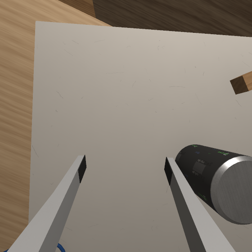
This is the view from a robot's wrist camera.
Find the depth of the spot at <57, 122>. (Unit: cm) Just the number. 25.4
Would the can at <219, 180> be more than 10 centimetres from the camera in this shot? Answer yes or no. yes
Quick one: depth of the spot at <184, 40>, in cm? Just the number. 26.7
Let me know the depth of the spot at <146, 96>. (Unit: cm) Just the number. 26.3
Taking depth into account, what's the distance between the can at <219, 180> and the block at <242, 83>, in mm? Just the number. 185
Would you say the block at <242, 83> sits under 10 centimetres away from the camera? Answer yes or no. no
